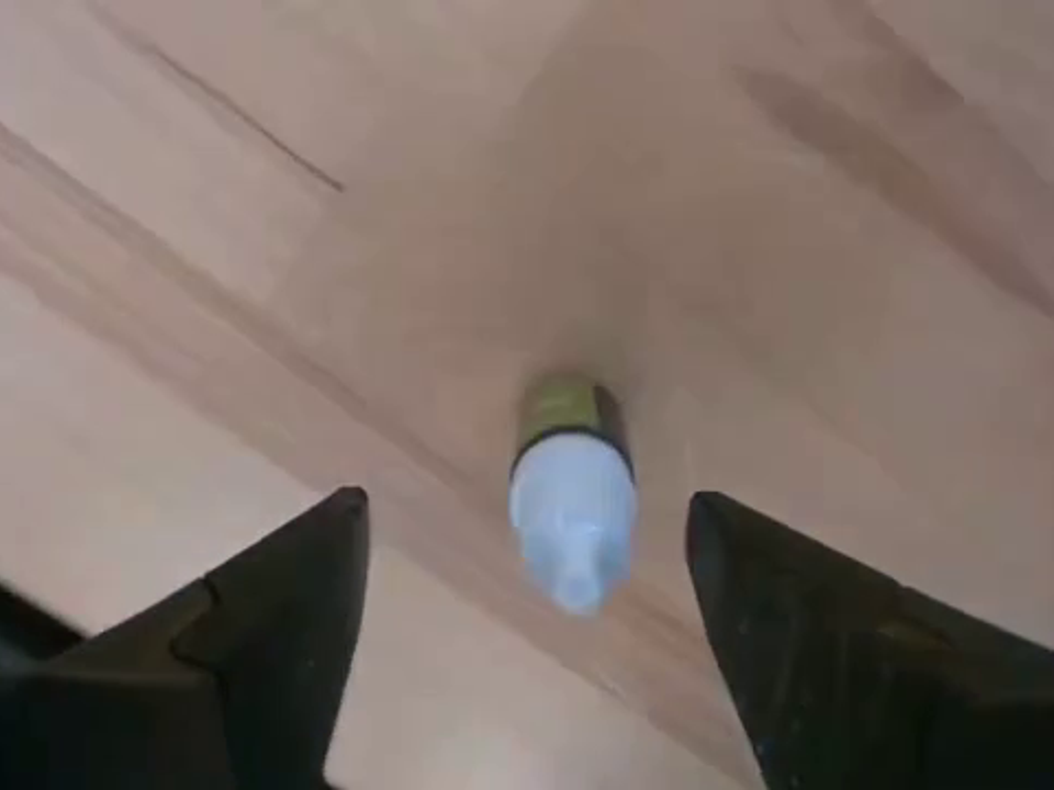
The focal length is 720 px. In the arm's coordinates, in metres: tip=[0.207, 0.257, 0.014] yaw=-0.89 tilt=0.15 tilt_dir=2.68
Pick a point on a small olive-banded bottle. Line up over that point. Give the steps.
Small olive-banded bottle: pixel (565, 488)
Going straight down, the gripper lands at: (542, 518)
Offset right in the image ≈ 0.003 m
Offset up in the image ≈ 0.012 m
Image right, in the arm's axes = (cos(yaw), sin(yaw)) = (cos(-0.89), sin(-0.89)) = (0.629, -0.777)
Image up, in the arm's axes = (-sin(yaw), cos(yaw)) = (0.777, 0.629)
Move = offset right * image right + offset up * image up = 0.003 * (0.629, -0.777) + 0.012 * (0.777, 0.629) = (0.011, 0.005) m
Goal = tip + move = (0.207, 0.257) + (0.011, 0.005) = (0.218, 0.262) m
Length of the move = sqrt(0.011^2 + 0.005^2) = 0.012 m
Lined up before moving (within 0.02 m)? 0.012 < 0.02, so yes
